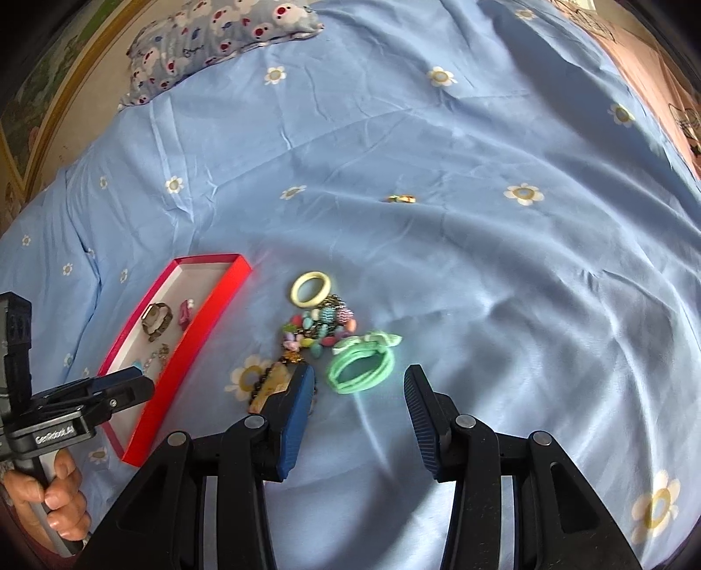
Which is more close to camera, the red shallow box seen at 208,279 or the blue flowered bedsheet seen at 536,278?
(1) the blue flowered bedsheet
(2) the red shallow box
1
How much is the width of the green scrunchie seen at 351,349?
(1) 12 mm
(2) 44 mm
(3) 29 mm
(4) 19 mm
2
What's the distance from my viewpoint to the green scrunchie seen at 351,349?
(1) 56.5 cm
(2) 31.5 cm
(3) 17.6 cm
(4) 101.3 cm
3
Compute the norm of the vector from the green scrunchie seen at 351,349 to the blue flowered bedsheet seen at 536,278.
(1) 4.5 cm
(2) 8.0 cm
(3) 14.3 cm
3
